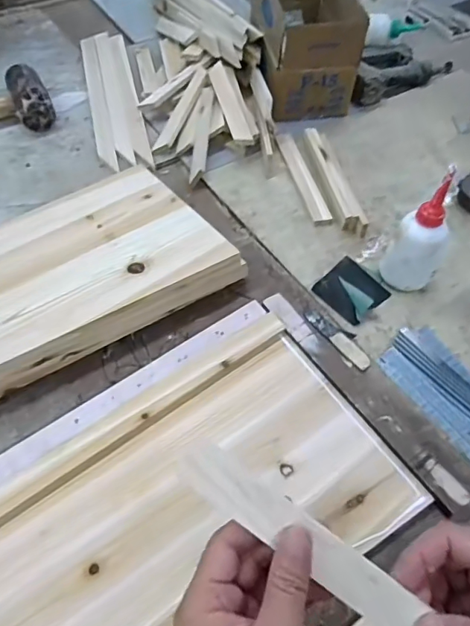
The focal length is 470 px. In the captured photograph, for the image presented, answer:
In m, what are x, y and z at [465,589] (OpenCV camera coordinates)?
(0.155, 0.186, 0.315)

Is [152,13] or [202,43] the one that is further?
[152,13]

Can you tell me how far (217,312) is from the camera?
0.56 m

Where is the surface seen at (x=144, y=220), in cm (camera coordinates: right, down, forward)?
(-11.4, -11.7, 58.6)

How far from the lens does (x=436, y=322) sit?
0.56m

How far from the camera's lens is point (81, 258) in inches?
21.25

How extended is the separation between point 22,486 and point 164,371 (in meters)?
0.17

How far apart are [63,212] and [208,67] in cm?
38.1

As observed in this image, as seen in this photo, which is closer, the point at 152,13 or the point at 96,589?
the point at 96,589

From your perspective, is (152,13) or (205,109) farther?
(152,13)

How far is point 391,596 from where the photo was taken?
287 mm

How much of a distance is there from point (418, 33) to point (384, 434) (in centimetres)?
98.7

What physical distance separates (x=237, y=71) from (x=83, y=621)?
0.81 metres

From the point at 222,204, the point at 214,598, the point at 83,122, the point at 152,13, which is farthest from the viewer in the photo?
the point at 152,13

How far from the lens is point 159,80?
823 millimetres

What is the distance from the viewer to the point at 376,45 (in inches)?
35.75

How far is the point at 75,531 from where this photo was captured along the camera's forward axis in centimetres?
40.4

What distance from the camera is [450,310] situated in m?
0.57

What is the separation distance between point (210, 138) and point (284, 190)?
142 millimetres

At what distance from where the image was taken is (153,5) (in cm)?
98.0

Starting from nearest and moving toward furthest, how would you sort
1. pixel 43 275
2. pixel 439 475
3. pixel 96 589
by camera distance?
pixel 96 589 < pixel 439 475 < pixel 43 275

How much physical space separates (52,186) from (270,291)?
36.5 centimetres

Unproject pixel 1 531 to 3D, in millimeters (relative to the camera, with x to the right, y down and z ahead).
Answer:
(-201, 189, 405)
